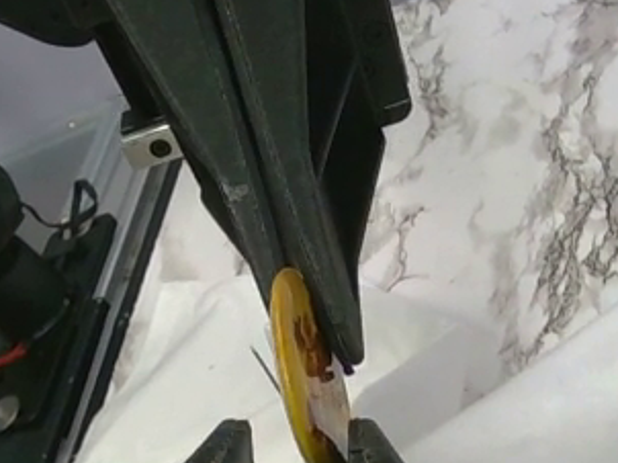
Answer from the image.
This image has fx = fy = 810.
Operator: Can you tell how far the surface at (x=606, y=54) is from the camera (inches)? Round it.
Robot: The camera is 20 in from the surface at (x=606, y=54).
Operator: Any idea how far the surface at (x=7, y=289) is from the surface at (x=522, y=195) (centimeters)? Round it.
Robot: Roughly 35 cm in a straight line.
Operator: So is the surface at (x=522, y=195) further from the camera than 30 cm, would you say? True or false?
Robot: true
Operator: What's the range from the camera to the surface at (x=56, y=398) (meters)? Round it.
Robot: The camera is 0.54 m from the surface at (x=56, y=398).
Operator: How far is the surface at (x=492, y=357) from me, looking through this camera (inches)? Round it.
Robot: Somewhere near 15 in.
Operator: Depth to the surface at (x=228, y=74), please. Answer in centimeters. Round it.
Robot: About 16 cm from the camera.
